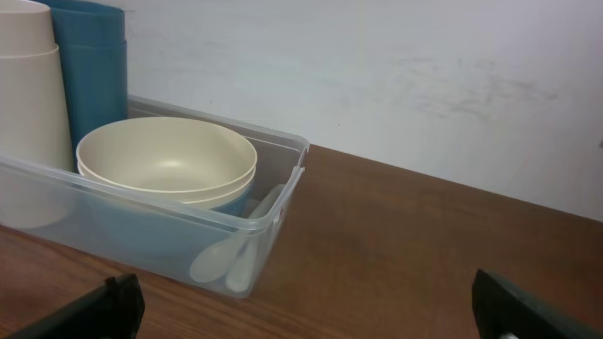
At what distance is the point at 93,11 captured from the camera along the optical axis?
35.1 centimetres

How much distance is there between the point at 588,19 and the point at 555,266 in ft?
1.142

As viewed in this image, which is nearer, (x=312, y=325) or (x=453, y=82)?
(x=312, y=325)

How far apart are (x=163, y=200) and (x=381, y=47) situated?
447mm

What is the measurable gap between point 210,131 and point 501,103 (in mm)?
466

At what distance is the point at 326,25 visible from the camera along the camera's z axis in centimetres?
55.3

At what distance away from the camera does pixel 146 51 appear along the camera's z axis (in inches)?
25.99

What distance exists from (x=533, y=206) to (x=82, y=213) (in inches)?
26.24

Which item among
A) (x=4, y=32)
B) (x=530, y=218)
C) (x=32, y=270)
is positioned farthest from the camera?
(x=530, y=218)

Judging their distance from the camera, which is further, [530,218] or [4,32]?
[530,218]

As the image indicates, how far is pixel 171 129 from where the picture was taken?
39.3 cm

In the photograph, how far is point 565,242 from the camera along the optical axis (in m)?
0.482

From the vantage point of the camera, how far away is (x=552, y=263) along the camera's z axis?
0.430 metres

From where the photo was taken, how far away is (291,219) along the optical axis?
41.2 cm

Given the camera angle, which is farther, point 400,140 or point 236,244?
point 400,140

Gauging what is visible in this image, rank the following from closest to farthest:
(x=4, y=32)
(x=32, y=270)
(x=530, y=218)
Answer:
(x=4, y=32) < (x=32, y=270) < (x=530, y=218)

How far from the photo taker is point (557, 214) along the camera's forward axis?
55.9 centimetres

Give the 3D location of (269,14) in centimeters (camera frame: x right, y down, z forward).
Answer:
(-5.6, -27.2, 56.9)

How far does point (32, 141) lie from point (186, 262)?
0.173 m

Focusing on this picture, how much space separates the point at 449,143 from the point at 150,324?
53.4 cm

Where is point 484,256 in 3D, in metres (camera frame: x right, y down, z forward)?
(0.235, 0.112, 0.415)

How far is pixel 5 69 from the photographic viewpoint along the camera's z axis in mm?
245

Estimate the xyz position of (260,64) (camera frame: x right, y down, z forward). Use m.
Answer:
(-0.077, -0.198, 0.611)
